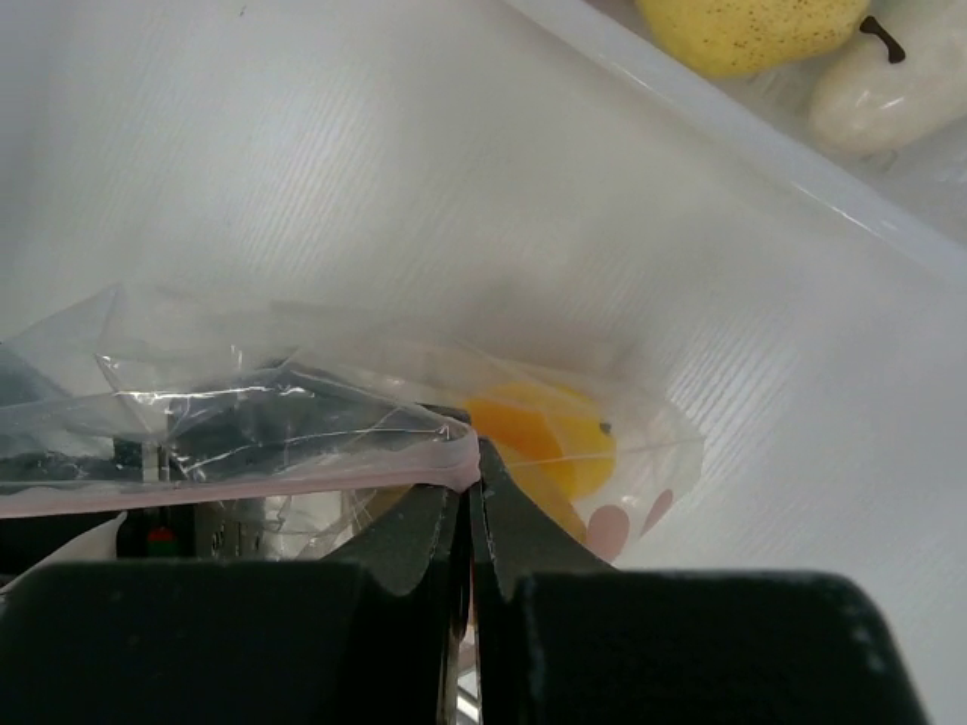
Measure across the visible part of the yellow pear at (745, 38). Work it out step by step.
True size ≈ 7.3 cm
Edges: (654, 38), (848, 38)
Size in the image = 848 - 654 = 194 px
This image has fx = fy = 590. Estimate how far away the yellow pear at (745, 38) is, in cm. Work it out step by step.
Depth = focal length · true size / size in the image = 590 · 7.3 / 194 = 22.2 cm
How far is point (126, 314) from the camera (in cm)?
37.6
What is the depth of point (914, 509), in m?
0.311
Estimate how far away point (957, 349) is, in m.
0.292
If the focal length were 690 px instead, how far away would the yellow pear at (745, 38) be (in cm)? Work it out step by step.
Depth = focal length · true size / size in the image = 690 · 7.3 / 194 = 26.0 cm
